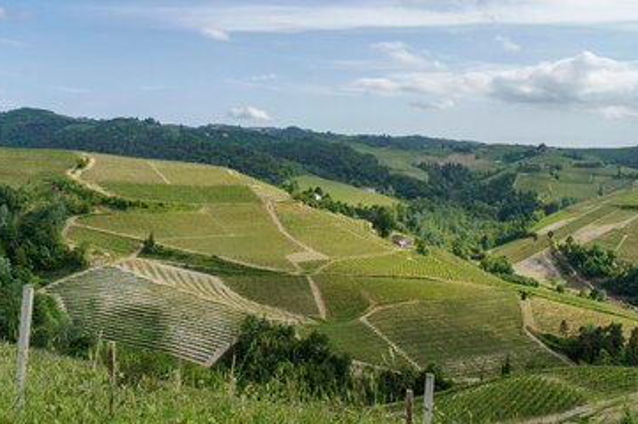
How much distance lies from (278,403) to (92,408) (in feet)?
5.58

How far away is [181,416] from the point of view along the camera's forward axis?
6.24 m

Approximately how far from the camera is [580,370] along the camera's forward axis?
6779cm

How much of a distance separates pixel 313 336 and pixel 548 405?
21660mm

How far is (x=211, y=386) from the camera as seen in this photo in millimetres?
8384

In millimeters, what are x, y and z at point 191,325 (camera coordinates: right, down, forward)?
(-13198, 12043, 79175)

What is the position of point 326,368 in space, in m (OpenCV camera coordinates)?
(0.71, 12.85, 60.20)

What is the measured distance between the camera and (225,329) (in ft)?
262

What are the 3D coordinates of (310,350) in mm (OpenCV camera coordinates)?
(-639, 12332, 65297)

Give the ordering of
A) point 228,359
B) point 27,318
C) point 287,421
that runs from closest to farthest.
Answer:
point 287,421 → point 27,318 → point 228,359

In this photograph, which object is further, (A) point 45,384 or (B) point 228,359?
(B) point 228,359

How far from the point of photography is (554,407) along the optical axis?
5497 centimetres

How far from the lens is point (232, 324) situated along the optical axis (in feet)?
265

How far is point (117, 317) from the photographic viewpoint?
79526 millimetres

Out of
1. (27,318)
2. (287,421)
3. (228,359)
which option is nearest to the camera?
(287,421)

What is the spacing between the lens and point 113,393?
7091mm

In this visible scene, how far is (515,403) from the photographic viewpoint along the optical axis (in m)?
57.1

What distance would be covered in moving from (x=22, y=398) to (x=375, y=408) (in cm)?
323

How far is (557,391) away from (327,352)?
806 inches

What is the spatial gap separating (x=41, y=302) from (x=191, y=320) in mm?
15119

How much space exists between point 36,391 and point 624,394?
2235 inches

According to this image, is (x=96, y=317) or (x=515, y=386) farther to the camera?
(x=96, y=317)

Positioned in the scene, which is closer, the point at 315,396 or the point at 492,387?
the point at 315,396
